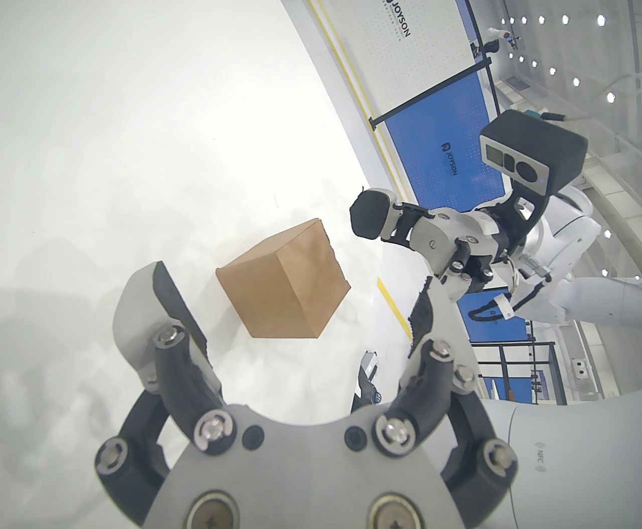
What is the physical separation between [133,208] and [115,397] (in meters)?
0.134

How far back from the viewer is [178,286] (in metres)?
0.196

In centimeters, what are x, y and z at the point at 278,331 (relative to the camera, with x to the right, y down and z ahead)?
(-2.5, 5.7, 21.7)

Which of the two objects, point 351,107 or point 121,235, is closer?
point 121,235

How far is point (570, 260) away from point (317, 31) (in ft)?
9.593

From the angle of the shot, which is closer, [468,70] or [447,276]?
[447,276]

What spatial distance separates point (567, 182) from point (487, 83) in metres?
3.006

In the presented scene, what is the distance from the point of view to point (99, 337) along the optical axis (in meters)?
0.149

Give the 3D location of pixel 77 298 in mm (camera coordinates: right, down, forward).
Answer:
(-144, 19, 144)

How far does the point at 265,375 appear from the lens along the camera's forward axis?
25.1cm

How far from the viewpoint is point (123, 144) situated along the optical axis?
7.01 inches

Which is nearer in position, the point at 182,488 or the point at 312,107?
the point at 182,488

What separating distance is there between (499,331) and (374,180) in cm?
332.0

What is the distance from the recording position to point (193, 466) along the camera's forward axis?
52mm

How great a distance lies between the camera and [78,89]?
15.7 centimetres

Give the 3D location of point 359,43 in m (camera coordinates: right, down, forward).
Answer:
(0.513, -2.197, 2.219)

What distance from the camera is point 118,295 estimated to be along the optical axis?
0.162 m

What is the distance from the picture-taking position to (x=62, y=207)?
0.144 meters

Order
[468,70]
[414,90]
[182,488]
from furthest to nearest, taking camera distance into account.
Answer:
[414,90] → [468,70] → [182,488]

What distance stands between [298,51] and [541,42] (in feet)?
23.405

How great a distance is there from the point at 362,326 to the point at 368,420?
40.6cm

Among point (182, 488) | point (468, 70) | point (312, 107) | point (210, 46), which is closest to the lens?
point (182, 488)

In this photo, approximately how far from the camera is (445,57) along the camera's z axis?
2040 millimetres
